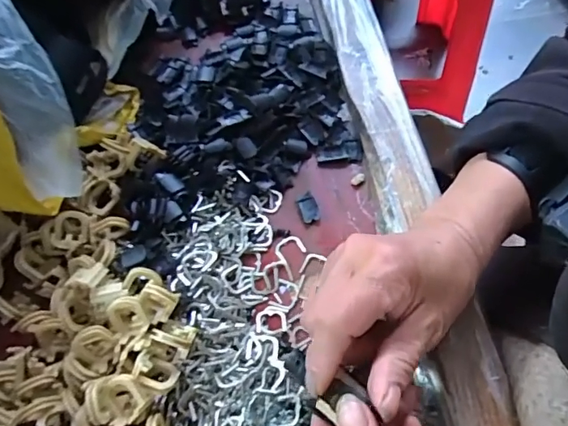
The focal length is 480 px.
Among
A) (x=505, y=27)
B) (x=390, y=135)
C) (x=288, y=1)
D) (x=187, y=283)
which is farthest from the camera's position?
(x=505, y=27)

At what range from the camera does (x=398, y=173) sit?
340mm

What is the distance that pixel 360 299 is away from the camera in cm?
20.9

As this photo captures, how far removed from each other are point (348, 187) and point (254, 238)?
79 mm

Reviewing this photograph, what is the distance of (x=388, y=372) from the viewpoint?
0.700ft

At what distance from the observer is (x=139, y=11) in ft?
1.324

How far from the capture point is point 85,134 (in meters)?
0.345

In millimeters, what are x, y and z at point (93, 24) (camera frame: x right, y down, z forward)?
(-153, -153, 397)

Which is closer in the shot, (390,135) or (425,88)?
(390,135)

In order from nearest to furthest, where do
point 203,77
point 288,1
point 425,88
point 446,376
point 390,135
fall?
point 446,376
point 390,135
point 203,77
point 288,1
point 425,88

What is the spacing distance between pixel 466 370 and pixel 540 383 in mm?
41

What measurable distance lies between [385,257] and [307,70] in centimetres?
22.3

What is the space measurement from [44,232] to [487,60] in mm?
1304

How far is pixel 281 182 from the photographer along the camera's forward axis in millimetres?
356

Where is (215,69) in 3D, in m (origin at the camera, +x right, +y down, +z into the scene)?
(-0.056, -0.118, 0.396)

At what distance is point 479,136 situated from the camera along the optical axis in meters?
0.281

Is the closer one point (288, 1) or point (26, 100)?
point (26, 100)

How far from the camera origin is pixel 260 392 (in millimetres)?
282

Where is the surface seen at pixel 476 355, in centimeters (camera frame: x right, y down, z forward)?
(11.3, 8.4, 27.9)

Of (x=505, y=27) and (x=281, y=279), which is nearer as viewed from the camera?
(x=281, y=279)

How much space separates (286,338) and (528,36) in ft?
4.582

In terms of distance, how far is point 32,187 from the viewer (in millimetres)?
304

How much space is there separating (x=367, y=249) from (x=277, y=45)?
0.243 m
